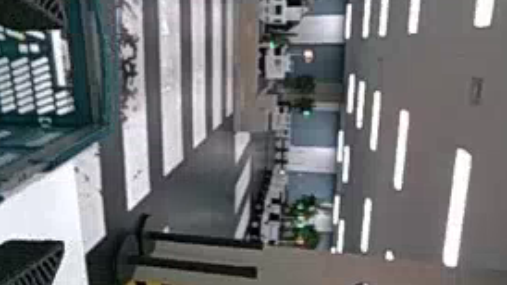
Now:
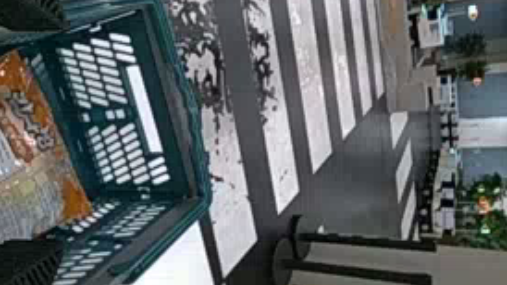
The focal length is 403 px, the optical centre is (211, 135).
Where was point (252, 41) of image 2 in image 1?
[121, 40]
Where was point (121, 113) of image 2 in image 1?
[35, 47]
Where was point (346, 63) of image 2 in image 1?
[204, 80]
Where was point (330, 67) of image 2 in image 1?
[189, 80]
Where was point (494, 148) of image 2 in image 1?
[313, 173]
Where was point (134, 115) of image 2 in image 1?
[49, 50]
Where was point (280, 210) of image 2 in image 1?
[130, 207]
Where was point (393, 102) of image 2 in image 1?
[238, 122]
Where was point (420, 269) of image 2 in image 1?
[249, 263]
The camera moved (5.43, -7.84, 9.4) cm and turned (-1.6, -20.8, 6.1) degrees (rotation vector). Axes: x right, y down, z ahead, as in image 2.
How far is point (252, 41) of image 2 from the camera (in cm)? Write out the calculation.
Match in image 1: (121, 40)
Lens distortion: small
With the camera's turn undone = (121, 40) rotated by (1.6, 20.8, -6.1) degrees = (259, 32)
Shift in y = 32 - 41 = -9 px, too small to triangulate
Depth by eye ≈ 246.4 cm
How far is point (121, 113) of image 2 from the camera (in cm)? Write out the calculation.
Match in image 1: (35, 47)
Lens distortion: small
With the camera's turn undone = (35, 47) rotated by (1.6, 20.8, -6.1) degrees = (183, 53)
Shift in x = 183 - 121 = 62 px
Pixels from centre = 183 - 211 = -28 px
Depth = (focal length * move right - pixels from centre * move ahead) / shift = (403 * 5.43 - (-28) * 9.4) / 62 = (2188.29 - (-263.2)) / 62 = 2451.49 / 62 = 39.5 cm
